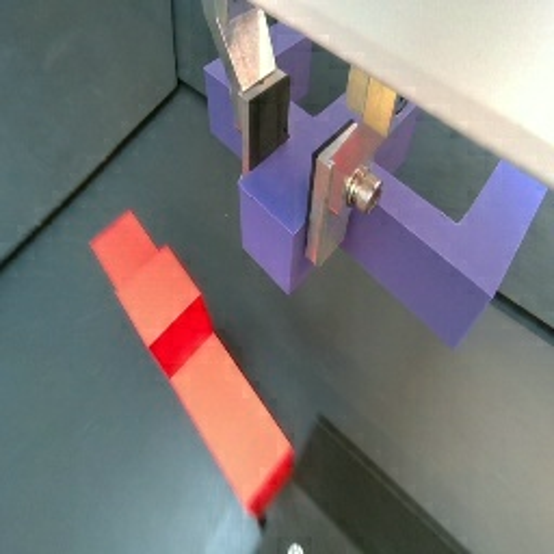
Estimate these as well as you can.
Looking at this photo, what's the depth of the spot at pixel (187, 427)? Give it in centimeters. 23.6 centimeters
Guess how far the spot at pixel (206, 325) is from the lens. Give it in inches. 7.1 inches
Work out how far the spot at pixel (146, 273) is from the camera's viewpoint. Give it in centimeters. 16.7 centimeters
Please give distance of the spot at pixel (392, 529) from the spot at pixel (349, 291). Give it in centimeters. 13.0 centimeters
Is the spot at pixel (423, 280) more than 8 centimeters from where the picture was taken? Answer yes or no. yes
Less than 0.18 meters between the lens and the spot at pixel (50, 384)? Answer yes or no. no
